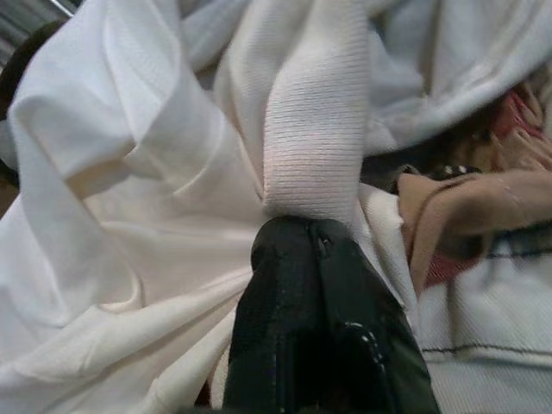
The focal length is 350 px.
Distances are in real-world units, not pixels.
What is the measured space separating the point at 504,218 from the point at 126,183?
0.108 m

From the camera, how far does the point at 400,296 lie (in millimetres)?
87

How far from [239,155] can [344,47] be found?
4.0 cm

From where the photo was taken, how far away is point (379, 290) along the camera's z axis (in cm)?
6.5

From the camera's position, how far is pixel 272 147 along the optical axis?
3.49 inches

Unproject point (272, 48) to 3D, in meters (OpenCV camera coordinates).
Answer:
(-0.002, -0.045, 0.099)

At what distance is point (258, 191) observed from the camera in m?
0.103

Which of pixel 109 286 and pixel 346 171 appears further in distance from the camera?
pixel 109 286

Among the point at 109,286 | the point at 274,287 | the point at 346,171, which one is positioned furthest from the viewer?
the point at 109,286

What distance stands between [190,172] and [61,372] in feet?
0.234

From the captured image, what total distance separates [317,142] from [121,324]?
7.8cm

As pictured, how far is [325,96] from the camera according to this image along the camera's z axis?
0.285 feet

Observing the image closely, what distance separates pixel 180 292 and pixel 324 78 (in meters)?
0.078

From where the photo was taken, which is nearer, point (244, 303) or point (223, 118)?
point (244, 303)

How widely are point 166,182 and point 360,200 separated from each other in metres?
0.058

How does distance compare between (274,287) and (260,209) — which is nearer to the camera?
(274,287)

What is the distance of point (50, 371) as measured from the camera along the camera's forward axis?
10.6cm

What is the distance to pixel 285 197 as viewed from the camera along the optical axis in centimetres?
8.8

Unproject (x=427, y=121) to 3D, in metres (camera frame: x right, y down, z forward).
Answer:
(0.047, -0.028, 0.113)

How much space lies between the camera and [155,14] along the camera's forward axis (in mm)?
101

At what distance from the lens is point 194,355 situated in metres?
0.097

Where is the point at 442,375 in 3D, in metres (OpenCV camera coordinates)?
(0.039, 0.041, 0.086)

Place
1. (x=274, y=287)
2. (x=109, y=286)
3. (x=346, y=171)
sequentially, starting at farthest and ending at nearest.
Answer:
(x=109, y=286) → (x=346, y=171) → (x=274, y=287)
